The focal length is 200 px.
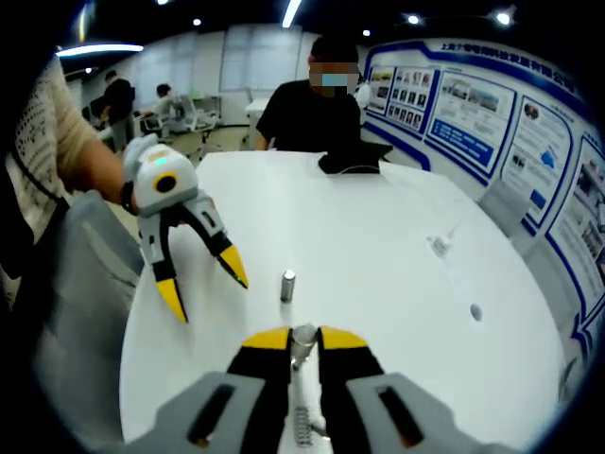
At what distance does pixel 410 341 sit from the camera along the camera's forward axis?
0.223 meters

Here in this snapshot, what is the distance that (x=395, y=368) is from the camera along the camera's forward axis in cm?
19.4

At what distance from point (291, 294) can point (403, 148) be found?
3.104 meters

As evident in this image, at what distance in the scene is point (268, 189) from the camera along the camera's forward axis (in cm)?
46.9

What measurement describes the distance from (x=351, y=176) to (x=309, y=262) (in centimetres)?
38.5

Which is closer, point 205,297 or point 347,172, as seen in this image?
point 205,297

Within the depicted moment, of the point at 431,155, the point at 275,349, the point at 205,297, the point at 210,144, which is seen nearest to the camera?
the point at 275,349

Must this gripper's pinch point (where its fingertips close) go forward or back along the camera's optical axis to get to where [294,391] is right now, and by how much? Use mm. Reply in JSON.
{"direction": "forward", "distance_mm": 43}

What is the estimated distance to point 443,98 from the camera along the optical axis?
1.588 meters

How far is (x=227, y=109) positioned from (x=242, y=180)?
4165 millimetres

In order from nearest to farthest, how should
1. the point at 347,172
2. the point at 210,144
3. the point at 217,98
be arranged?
1. the point at 347,172
2. the point at 210,144
3. the point at 217,98

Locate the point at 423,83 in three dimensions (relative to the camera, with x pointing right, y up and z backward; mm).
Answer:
(1650, 2111, -1831)

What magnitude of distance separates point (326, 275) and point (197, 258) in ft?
0.684

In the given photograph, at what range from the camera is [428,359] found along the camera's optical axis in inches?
7.87

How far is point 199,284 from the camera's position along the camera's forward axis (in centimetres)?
25.3

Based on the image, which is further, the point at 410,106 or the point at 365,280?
the point at 410,106

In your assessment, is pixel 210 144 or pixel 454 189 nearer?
pixel 454 189

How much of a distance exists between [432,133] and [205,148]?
326.2 cm

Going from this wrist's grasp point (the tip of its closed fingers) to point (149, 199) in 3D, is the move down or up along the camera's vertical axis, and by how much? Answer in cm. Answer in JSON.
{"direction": "up", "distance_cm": 9.7}

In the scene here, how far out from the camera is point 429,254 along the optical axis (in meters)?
0.368

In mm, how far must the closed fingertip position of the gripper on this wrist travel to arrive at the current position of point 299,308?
132

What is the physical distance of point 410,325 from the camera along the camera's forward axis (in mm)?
243

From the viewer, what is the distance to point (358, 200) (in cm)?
48.5

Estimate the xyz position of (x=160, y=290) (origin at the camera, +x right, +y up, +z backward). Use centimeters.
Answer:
(-14.6, -5.7, -15.5)

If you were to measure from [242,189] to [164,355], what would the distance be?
0.387 metres

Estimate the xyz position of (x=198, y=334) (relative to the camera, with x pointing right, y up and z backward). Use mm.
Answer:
(-133, -125, -198)

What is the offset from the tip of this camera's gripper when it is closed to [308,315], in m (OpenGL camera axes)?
(0.000, -0.045, -0.121)
